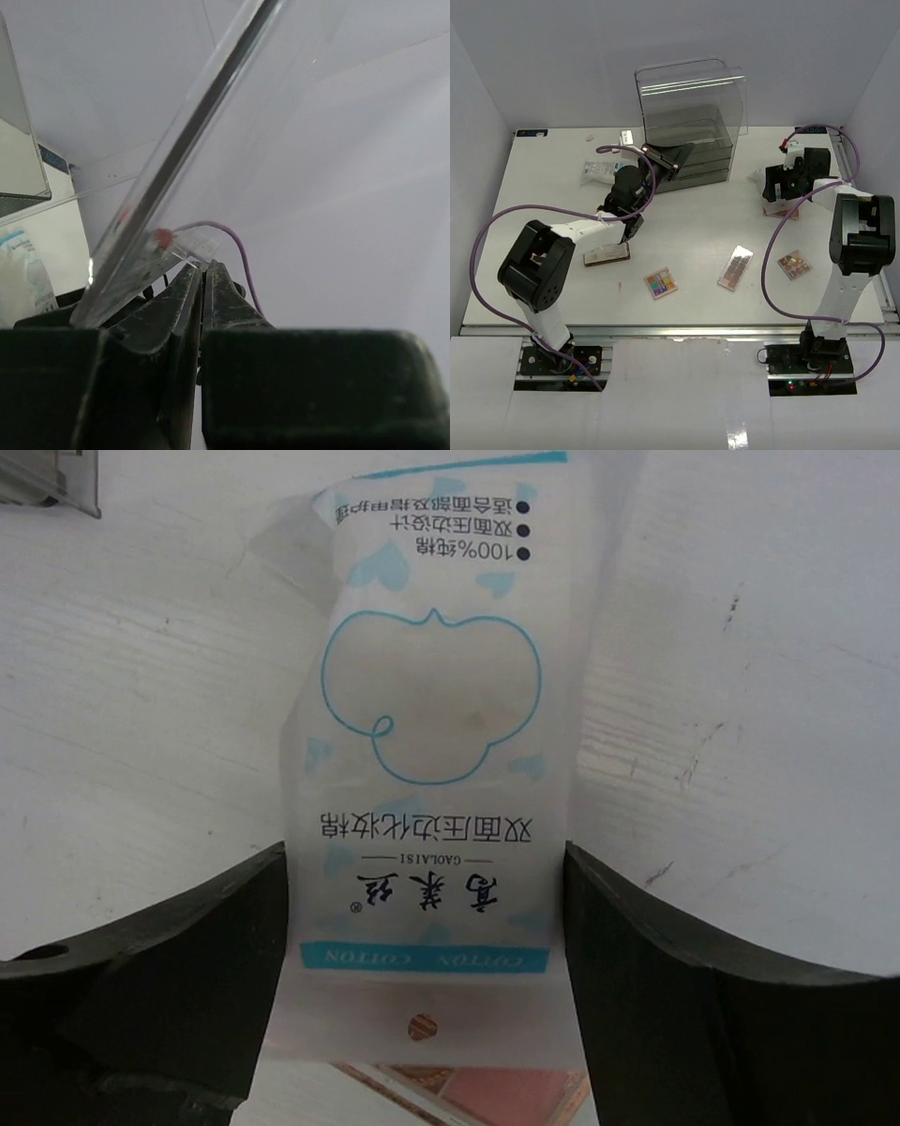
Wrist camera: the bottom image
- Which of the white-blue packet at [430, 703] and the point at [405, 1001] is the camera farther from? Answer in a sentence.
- Of the pair the white-blue packet at [430, 703] and the point at [405, 1001], the one farther out is the point at [405, 1001].
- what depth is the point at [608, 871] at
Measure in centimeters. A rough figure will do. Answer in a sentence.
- The camera is separated from the point at [608, 871] by 12 centimeters.
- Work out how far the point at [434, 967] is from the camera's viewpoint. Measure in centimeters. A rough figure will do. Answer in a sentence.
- Seen from the camera, the point at [434, 967] lies at a depth of 14 centimeters.
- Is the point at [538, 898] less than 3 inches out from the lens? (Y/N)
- N
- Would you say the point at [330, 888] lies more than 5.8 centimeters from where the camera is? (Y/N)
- Y
